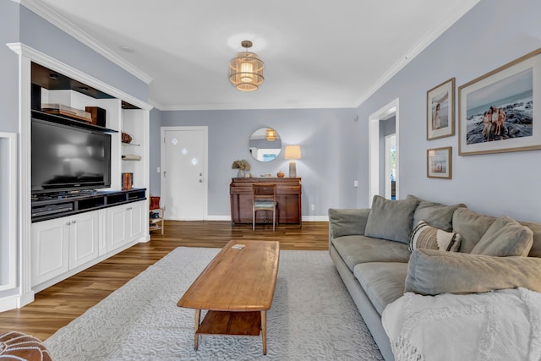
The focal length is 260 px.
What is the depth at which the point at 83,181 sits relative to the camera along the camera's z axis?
9.91 ft

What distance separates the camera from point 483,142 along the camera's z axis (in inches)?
80.0

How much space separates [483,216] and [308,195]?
3970 mm

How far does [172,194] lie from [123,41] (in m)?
3.47

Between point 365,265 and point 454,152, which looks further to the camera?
point 454,152

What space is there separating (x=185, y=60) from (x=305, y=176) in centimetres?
326

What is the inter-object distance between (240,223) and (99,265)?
2.68m

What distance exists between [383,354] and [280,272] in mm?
1468

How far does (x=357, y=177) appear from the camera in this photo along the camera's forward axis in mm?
5480

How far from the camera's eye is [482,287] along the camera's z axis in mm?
1054

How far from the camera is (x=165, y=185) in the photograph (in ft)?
19.4

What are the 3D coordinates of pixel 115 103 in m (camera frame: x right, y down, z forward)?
(-2.06, -1.02, 3.51)

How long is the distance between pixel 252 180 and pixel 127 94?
8.55 ft

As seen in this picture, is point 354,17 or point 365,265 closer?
point 365,265

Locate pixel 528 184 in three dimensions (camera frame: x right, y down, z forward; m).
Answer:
(1.65, 0.03, 1.69)

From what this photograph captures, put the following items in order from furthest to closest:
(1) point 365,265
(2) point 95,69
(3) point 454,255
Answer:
1. (2) point 95,69
2. (1) point 365,265
3. (3) point 454,255

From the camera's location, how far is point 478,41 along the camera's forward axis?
2096mm

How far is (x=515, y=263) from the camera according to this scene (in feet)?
3.66

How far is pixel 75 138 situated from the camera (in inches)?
114

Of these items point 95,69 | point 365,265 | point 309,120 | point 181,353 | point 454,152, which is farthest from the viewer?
point 309,120

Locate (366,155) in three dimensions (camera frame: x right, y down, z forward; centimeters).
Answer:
(184, -47, 506)

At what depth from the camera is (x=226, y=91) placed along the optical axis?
4.85 m

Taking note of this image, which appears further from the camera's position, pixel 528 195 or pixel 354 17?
pixel 354 17
